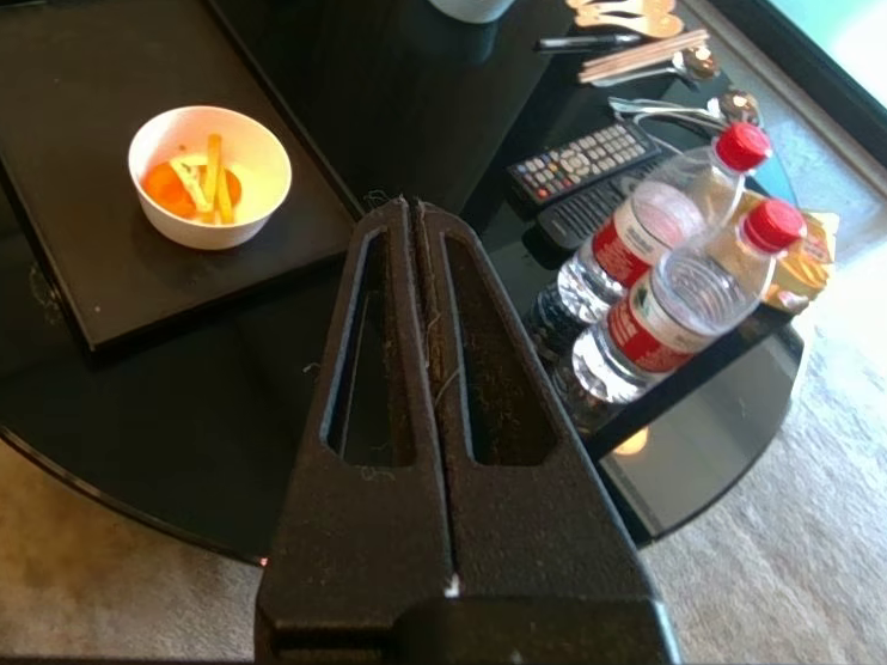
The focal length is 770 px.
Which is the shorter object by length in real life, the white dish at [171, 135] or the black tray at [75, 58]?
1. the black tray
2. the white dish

2.

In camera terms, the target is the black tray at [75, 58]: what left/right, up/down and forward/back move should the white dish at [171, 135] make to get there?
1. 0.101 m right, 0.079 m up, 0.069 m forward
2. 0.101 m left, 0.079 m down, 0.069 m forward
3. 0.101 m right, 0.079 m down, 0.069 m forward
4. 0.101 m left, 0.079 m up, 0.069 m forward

4.

